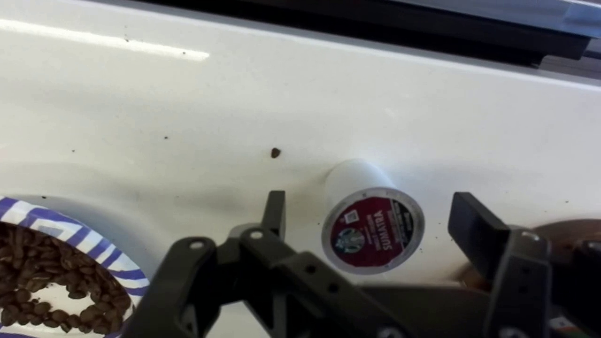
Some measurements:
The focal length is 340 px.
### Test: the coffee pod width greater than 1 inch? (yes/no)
yes

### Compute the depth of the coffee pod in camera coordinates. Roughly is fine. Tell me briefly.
6 inches or so.

